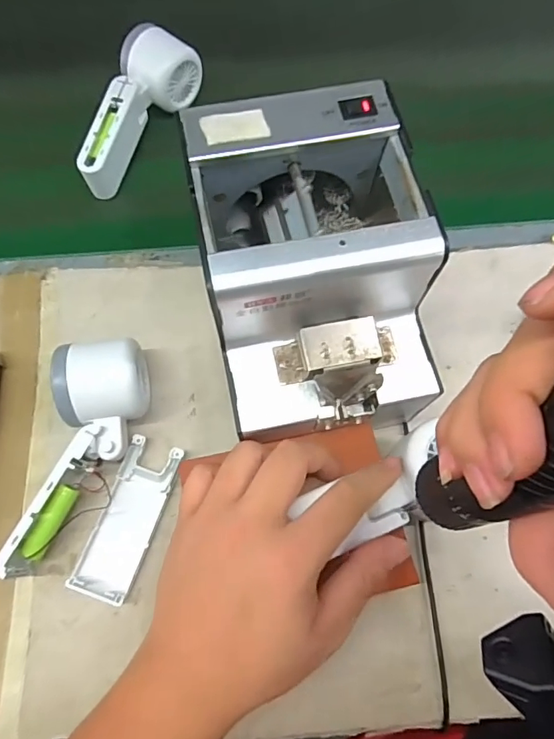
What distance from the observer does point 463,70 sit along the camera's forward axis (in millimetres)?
730

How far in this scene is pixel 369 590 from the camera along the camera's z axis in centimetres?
25.6

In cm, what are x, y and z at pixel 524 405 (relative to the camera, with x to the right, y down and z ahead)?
(7.0, 1.0, 14.0)

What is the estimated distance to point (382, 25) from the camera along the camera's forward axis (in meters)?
0.724

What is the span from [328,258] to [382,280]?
0.066m

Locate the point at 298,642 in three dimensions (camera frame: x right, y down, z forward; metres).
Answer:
(0.011, 0.133, 0.240)

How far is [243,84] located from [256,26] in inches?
3.30

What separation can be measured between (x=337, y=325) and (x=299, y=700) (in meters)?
0.227

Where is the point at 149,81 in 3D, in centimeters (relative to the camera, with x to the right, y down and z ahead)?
(-11.8, -26.7, 45.6)

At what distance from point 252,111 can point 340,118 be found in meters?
0.050

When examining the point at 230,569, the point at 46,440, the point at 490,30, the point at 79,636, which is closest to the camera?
the point at 230,569

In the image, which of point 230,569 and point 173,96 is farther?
point 173,96

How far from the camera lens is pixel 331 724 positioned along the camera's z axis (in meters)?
0.292

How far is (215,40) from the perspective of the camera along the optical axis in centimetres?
79.1

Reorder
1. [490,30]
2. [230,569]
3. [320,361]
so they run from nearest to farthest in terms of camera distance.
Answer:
[230,569], [320,361], [490,30]

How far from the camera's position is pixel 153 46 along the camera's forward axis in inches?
18.08

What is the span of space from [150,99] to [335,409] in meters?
0.366

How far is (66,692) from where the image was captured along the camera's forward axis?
11.83 inches

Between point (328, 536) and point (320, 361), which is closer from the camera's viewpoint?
point (328, 536)

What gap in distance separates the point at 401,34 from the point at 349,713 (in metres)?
0.832

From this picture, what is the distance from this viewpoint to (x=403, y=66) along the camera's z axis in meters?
0.753

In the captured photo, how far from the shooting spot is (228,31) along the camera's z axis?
2.575ft

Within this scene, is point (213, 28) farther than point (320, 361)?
Yes
